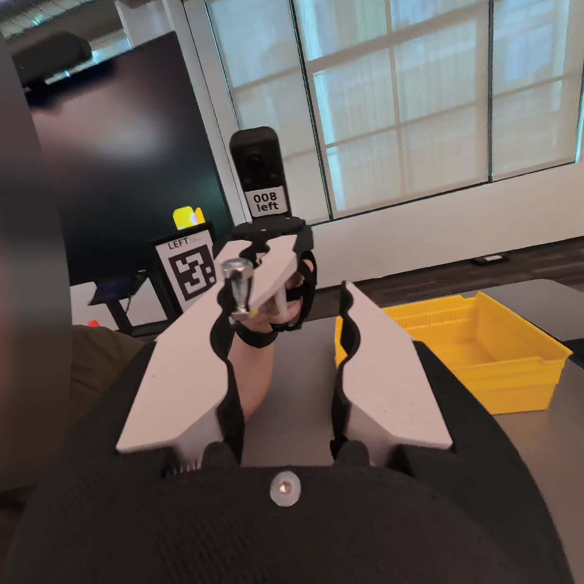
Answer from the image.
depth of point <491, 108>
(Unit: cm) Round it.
249
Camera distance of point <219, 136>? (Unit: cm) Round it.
262
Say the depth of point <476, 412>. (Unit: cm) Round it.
7
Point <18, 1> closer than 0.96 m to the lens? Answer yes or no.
No
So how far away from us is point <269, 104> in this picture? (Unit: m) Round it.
2.62
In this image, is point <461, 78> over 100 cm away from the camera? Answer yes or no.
Yes
